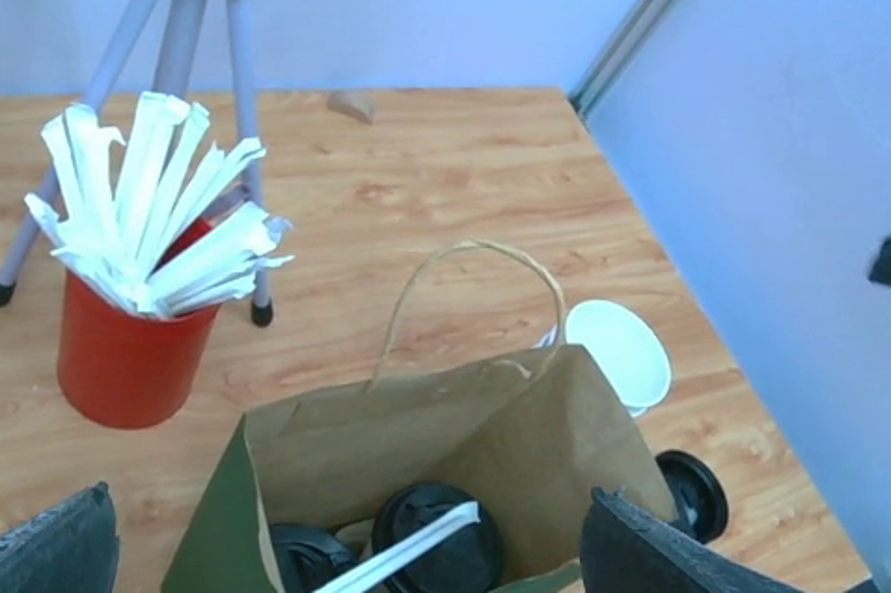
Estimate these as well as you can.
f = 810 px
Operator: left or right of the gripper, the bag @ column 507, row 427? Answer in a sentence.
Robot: Measured against the claw, the bag lies right.
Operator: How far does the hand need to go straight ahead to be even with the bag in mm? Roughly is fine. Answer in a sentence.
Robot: To be level with the bag, the gripper must still advance 232 mm.
